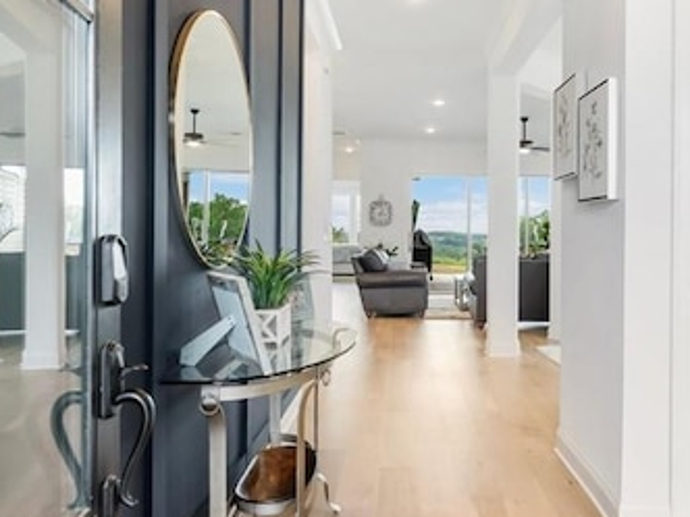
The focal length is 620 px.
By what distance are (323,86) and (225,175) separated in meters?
3.34

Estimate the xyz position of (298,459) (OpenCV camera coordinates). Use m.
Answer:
(-0.14, 0.65, 2.09)

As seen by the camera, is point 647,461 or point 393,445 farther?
point 393,445

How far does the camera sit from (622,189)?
2.25m

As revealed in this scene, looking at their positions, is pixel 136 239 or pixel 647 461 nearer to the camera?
pixel 136 239

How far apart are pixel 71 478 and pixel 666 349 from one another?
1994 millimetres

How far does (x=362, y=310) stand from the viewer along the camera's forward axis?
8842 mm

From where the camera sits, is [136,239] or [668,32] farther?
[668,32]

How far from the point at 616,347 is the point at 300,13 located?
2.86 meters

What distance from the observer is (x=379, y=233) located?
41.1ft

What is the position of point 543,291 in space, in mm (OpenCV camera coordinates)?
(2412, 398, 7282)

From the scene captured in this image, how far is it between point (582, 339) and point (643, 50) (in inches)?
52.2

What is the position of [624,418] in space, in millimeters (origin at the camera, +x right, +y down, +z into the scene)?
(1054, 601, 2247)

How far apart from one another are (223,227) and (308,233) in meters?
2.32

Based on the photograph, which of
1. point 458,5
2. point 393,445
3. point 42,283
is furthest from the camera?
point 458,5

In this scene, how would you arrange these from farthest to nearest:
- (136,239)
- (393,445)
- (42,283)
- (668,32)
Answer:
(393,445) → (668,32) → (136,239) → (42,283)

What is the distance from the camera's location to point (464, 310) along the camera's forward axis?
8746mm

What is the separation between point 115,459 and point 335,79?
6815mm

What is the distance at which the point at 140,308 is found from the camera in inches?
67.3

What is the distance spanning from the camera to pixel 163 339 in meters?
1.83

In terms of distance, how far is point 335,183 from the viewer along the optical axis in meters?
13.3

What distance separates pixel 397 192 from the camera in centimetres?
1246

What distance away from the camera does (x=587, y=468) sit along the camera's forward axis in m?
2.66
